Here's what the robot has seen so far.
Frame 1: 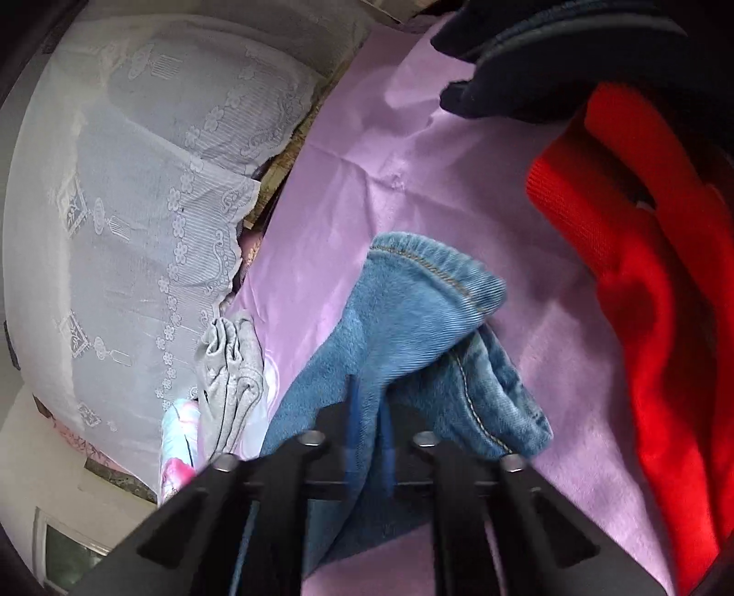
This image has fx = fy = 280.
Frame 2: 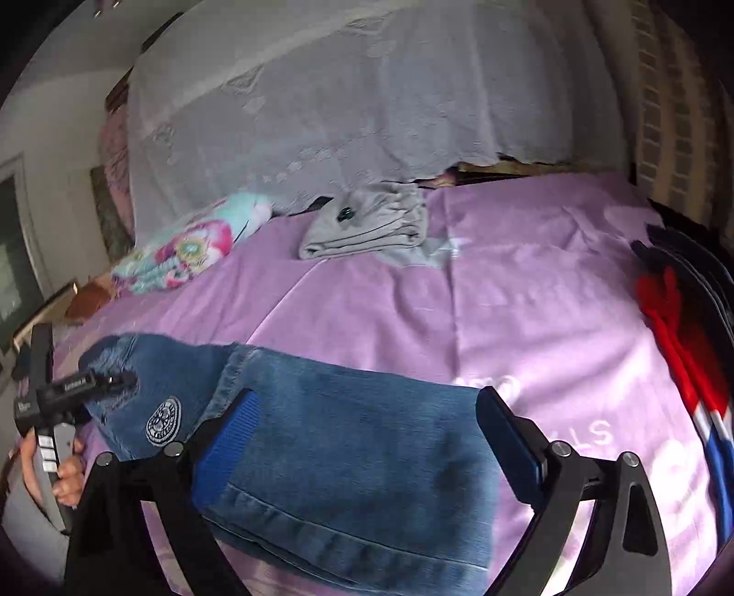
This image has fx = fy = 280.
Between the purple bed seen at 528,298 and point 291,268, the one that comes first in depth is the purple bed seen at 528,298.
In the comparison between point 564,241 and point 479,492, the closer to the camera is point 479,492.
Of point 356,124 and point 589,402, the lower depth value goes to point 589,402.
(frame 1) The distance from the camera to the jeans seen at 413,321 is 0.098 metres.
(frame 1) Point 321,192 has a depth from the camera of 0.346 metres.
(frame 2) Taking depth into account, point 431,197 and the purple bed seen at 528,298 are 0.414 metres apart.
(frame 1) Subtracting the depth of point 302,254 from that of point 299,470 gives -0.283 metres.
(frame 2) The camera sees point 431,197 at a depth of 0.618 metres.
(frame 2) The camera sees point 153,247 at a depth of 0.667 metres.
